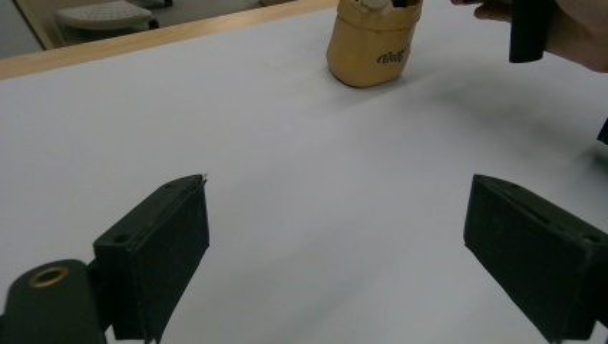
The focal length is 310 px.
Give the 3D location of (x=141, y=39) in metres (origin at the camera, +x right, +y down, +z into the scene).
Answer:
(-0.218, -0.176, 0.411)

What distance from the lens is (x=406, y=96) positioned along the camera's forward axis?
31.3 centimetres

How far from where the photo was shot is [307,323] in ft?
0.545

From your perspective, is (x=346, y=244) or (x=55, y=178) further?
(x=55, y=178)

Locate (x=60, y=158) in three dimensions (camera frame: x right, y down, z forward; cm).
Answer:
(-18.7, -1.0, 23.7)

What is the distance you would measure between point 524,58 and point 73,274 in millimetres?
324

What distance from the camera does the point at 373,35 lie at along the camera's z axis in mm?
279

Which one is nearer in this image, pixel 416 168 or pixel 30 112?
pixel 416 168

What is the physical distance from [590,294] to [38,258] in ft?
0.815

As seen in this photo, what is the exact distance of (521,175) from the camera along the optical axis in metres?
0.247

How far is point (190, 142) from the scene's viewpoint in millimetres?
255

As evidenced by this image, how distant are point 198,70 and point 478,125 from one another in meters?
0.283

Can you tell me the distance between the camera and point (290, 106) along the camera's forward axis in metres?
0.294

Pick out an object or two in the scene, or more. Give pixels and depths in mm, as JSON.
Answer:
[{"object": "cup", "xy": [373, 42], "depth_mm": 283}]

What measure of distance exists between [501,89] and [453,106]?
2.84 inches

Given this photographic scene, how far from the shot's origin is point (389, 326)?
167 mm

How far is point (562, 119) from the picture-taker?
30.1 cm
